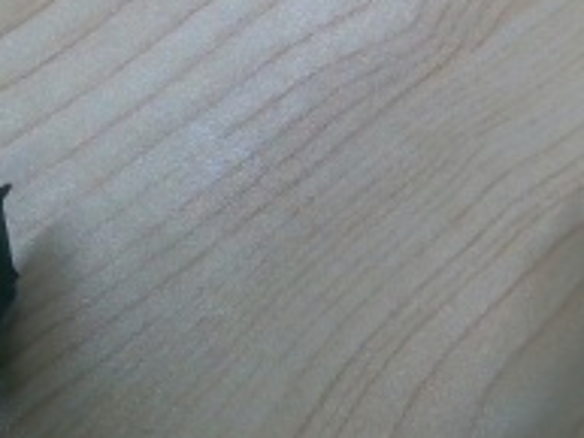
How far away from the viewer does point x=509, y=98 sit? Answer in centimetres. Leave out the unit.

10.9

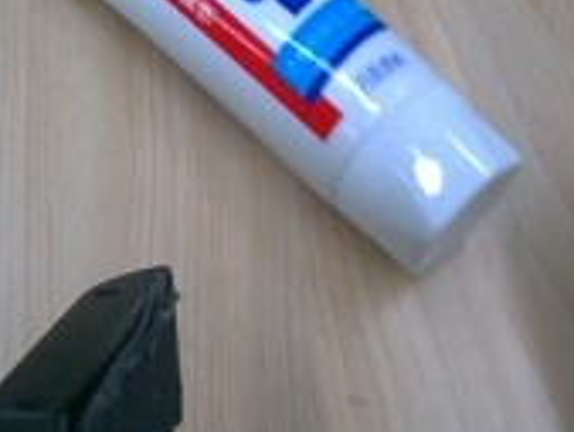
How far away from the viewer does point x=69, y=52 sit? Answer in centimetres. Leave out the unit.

20.2

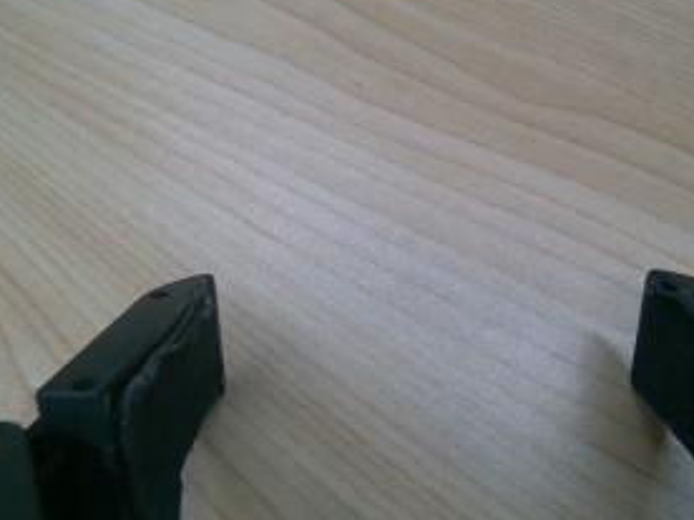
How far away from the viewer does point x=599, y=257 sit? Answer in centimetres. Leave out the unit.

11.8

